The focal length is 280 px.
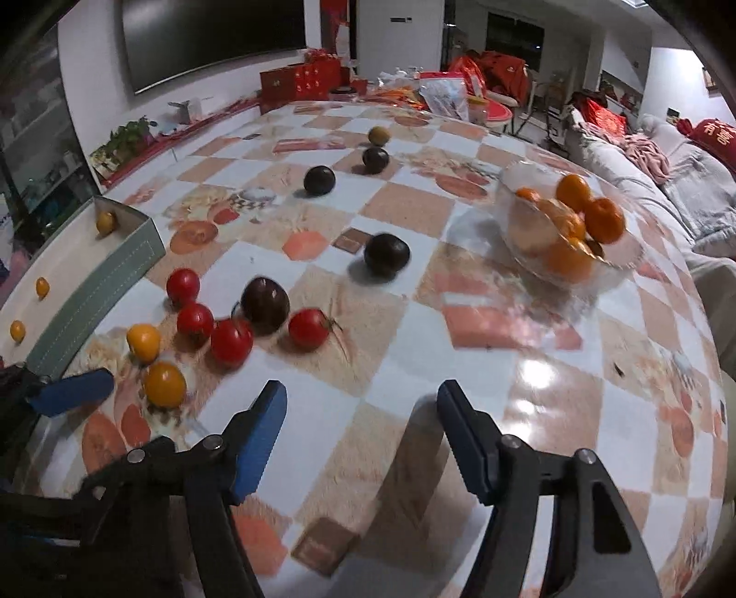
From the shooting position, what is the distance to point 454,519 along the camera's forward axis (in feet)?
0.290

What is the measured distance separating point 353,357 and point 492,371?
70 mm

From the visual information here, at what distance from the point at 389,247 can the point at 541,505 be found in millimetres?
154

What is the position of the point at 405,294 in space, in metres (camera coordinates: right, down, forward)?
(0.025, -0.011, 0.157)

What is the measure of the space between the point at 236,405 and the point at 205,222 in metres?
0.165

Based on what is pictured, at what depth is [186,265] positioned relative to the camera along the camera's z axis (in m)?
0.175

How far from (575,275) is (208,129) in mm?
2139

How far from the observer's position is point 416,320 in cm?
14.7

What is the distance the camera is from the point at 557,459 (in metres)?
0.063

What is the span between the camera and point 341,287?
0.160 meters

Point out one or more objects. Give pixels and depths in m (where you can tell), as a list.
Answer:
- green wall (92,294)
- dark plum (266,299): 0.130 m

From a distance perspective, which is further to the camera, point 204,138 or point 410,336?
point 204,138

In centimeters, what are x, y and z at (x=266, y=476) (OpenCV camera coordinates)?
(-4.0, 6.8, 10.0)

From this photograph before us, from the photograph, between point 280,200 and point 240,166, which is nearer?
point 280,200

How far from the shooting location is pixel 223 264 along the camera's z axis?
17.3 centimetres

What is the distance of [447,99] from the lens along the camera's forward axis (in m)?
0.597

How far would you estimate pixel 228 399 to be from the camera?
0.120 metres

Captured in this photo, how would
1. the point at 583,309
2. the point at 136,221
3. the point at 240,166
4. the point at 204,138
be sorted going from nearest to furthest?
1. the point at 583,309
2. the point at 136,221
3. the point at 240,166
4. the point at 204,138
